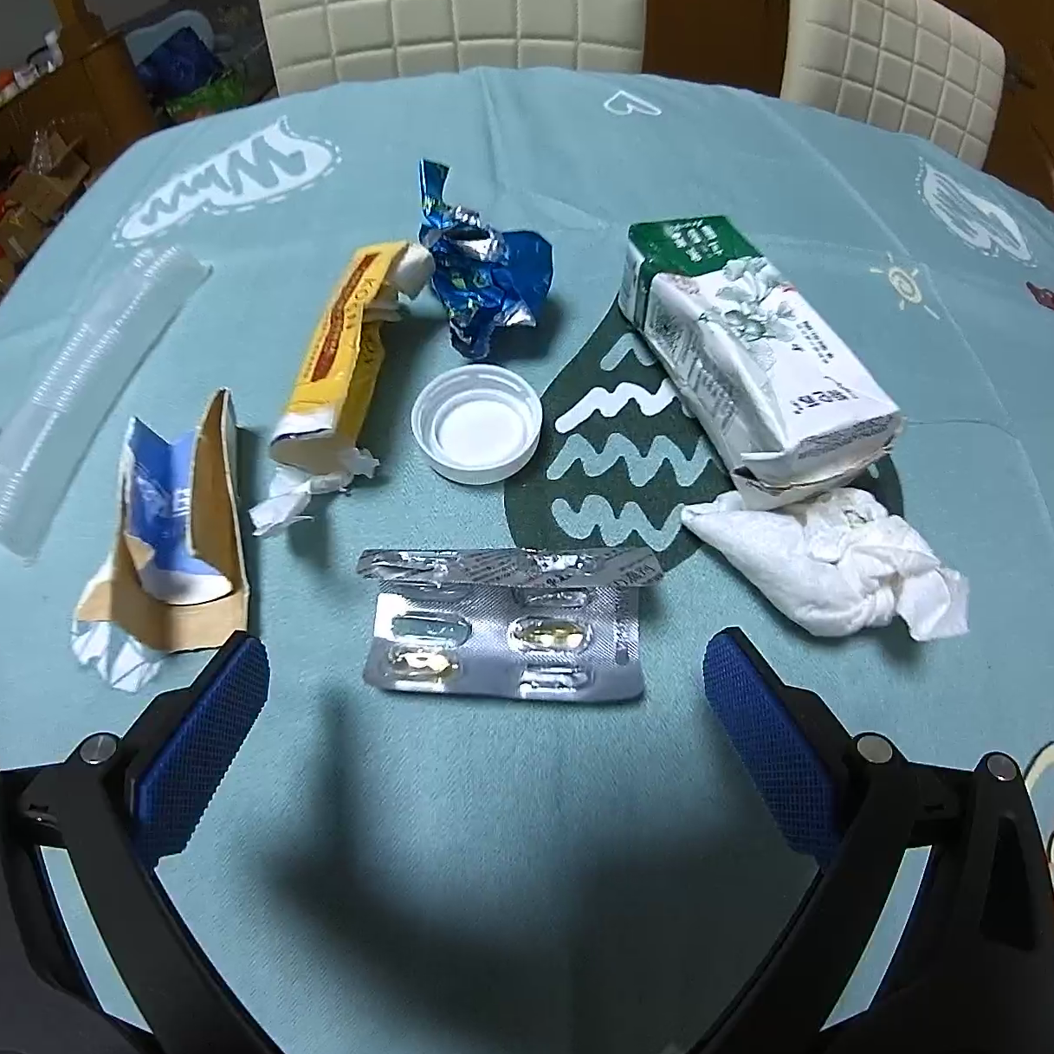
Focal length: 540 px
To nest the green-and-white pack onto the blue foil, which horizontal direction must the green-and-white pack move as the camera sees it: left or right?
left

Using only one horizontal arrow key, which one, right or left, walks a crosshair from the green-and-white pack onto the pill blister?
left

If your gaze crosses the photo side to side and lands on the yellow wrapper earlier than the pill blister, which edge is it heading toward, right or left?
right

